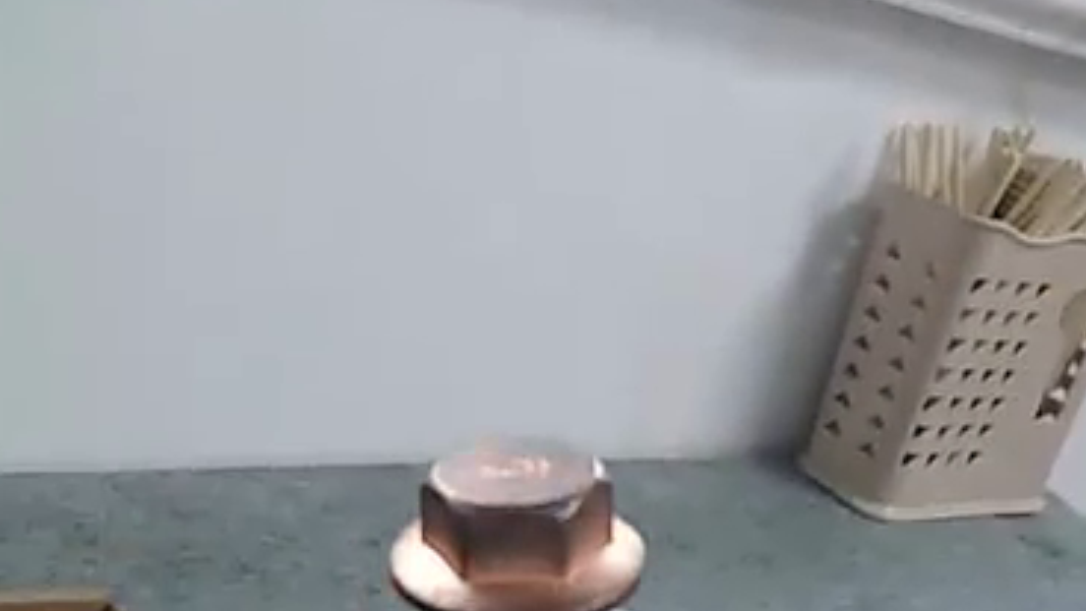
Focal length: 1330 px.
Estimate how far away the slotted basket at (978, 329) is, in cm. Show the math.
True span ≈ 15.7 cm
Edge pixels: (926, 519), (1012, 231)
Span in the image = sqrt((1012 - 926)^2 + (519 - 231)^2) = 301 px
Depth = focal length * true span / span in the image = 1330 * 15.7 / 301 = 69.4 cm
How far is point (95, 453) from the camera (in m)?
0.509
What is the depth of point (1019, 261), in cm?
67.8
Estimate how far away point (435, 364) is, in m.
0.582
